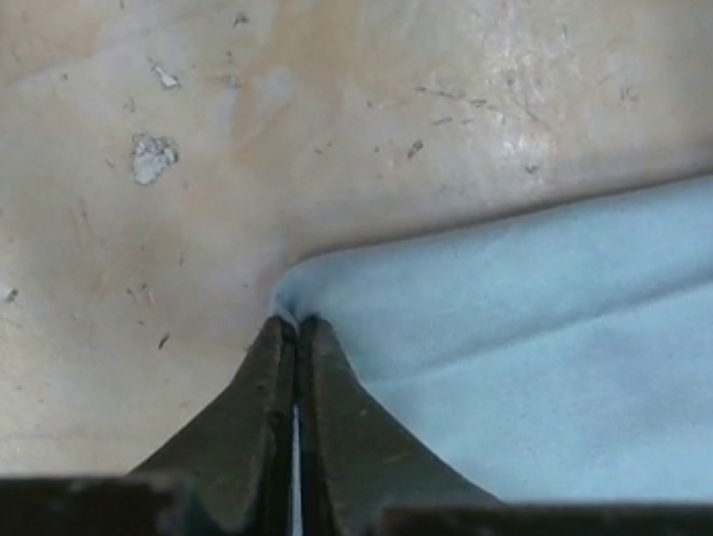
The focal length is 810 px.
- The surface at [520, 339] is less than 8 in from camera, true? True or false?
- True.
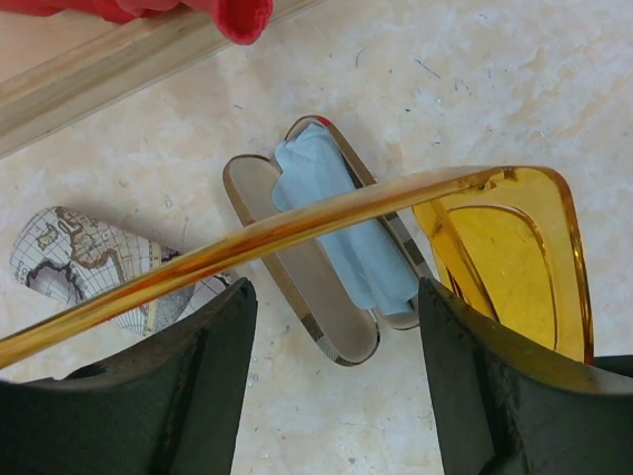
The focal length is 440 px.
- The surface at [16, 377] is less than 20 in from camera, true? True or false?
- True.
